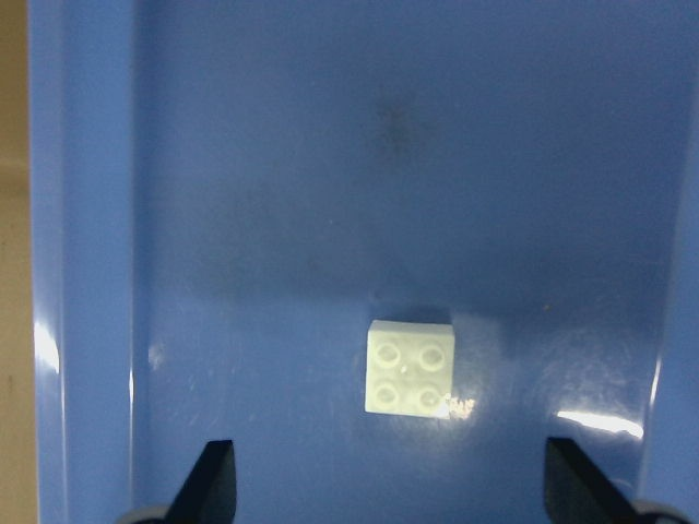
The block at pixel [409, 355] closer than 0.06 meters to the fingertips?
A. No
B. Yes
B

